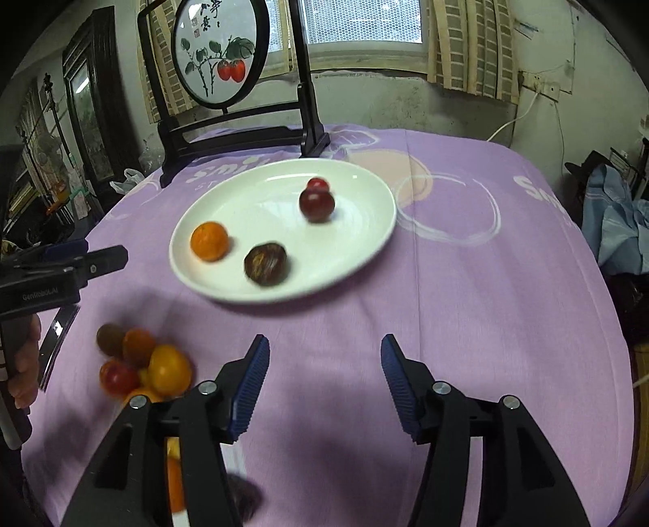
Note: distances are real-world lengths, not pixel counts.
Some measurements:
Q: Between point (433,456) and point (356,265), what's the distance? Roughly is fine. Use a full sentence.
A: Going straight from point (433,456) to point (356,265) covers 6 in.
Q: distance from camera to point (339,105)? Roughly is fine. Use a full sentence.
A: The picture puts point (339,105) at a depth of 33 in.
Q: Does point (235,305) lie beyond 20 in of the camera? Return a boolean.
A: false
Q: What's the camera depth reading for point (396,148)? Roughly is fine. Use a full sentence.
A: As far as I can tell, point (396,148) is 15 in from the camera.
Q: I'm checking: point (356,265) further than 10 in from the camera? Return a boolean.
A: false
